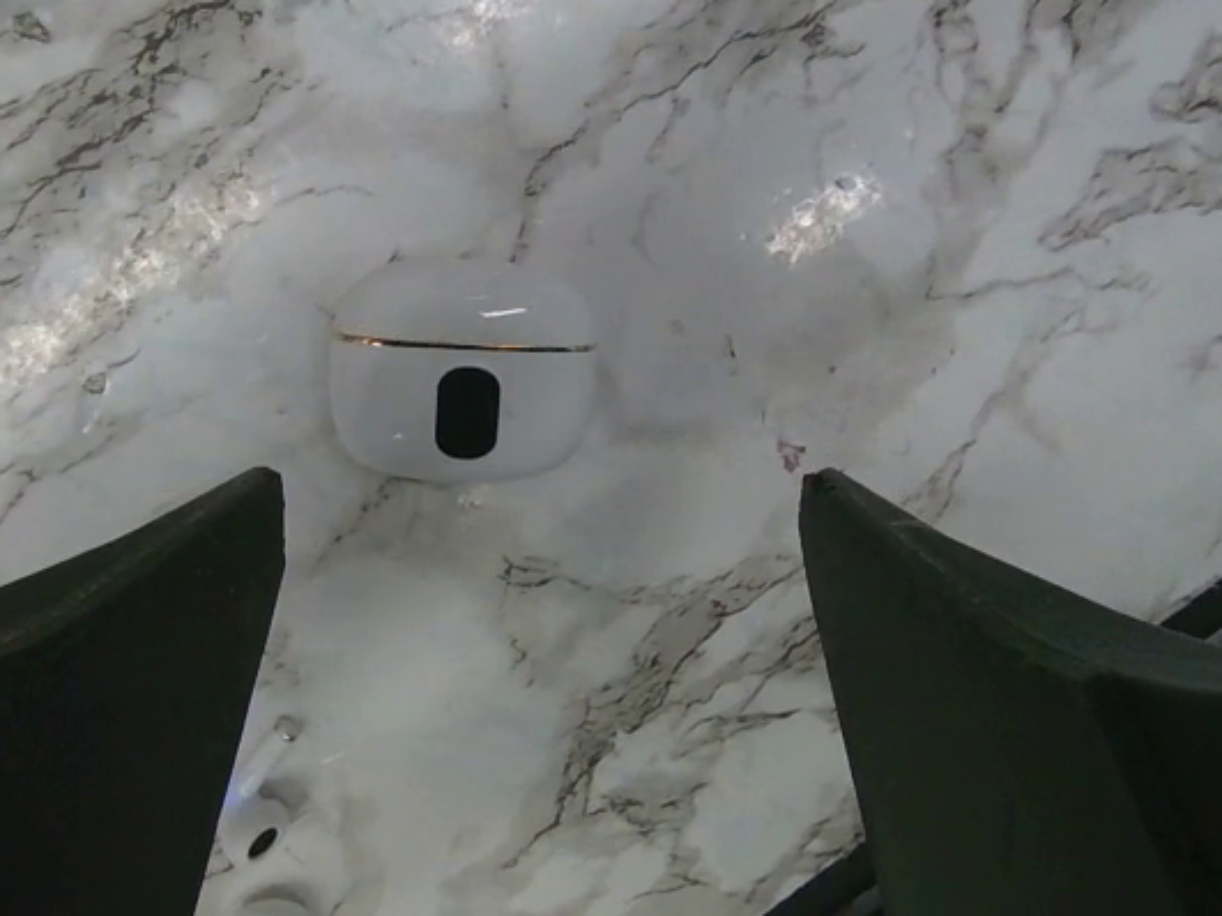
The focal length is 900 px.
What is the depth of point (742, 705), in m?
0.23
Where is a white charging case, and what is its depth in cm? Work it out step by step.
Location: (461, 357)
Endpoints: (332, 371), (594, 371)
Size in pixels = 594 - 332 = 262 px
True size ≈ 5.2 cm
Distance from the camera = focal length × true size / size in pixels = 900 × 5.2 / 262 = 17.9 cm
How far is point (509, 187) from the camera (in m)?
0.19
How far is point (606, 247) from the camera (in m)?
0.20
